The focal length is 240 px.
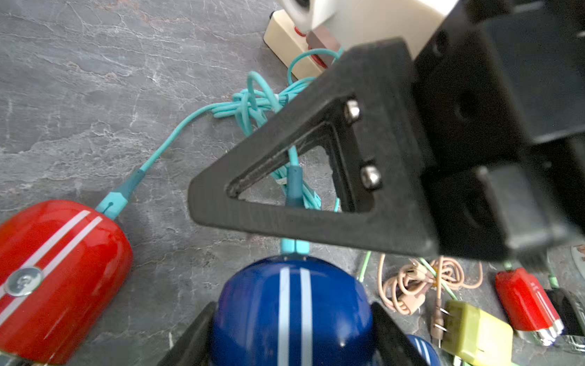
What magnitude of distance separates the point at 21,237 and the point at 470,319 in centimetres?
29.7

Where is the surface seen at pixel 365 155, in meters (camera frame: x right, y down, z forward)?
(0.022, -0.008, 0.071)

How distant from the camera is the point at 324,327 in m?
0.07

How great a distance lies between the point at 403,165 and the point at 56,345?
0.15 m

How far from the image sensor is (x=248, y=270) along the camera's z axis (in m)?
0.08

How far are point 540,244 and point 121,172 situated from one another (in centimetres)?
19.7

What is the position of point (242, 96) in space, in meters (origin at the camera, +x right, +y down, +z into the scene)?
(-0.043, -0.069, 0.200)

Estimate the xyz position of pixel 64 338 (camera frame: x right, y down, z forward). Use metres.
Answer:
(-0.095, 0.060, 0.099)

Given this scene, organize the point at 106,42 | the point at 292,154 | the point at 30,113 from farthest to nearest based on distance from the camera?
the point at 106,42
the point at 30,113
the point at 292,154

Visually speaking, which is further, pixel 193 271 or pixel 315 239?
pixel 193 271

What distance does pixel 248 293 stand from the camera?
74mm

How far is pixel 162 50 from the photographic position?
205mm

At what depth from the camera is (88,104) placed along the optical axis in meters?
0.16

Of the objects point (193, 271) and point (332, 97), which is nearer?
point (332, 97)

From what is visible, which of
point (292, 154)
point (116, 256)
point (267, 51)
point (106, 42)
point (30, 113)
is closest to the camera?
point (292, 154)

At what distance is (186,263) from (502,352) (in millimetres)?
259

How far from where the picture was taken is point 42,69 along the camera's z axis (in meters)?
0.16

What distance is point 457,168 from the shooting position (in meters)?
0.06

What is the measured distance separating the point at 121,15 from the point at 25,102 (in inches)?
4.12

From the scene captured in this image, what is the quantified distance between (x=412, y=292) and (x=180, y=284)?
0.621 feet

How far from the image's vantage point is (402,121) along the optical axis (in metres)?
0.07

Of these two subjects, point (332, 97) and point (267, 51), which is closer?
point (332, 97)

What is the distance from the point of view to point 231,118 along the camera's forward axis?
0.689ft
